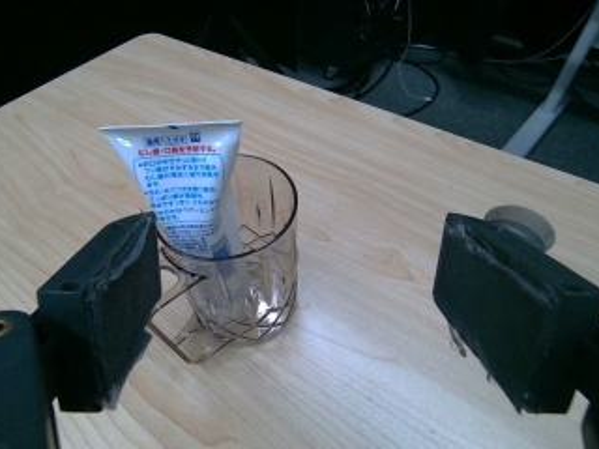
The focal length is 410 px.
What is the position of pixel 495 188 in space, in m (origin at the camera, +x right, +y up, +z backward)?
(0.164, 0.031, -0.358)

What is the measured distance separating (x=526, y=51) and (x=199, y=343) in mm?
1911

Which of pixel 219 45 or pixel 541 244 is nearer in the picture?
pixel 541 244

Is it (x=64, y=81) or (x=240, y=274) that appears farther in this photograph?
(x=64, y=81)

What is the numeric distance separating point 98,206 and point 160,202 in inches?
7.93

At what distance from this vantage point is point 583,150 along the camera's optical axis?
1356 mm

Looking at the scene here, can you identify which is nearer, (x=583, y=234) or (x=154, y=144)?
(x=154, y=144)

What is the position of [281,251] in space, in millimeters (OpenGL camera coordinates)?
(-9, -14, -206)

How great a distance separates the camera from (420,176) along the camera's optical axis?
14.50 inches

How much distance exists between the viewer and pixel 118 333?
0.07 m

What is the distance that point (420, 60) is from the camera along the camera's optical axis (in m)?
1.73

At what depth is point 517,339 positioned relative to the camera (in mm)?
76

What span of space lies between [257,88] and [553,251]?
0.33 metres

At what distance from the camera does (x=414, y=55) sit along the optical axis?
1.76 metres

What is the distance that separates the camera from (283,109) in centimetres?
44.1

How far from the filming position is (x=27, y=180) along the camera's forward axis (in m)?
0.37

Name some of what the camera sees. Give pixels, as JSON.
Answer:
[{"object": "glass", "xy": [244, 272]}, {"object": "disc", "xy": [521, 225]}]

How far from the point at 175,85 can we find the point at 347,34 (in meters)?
1.24
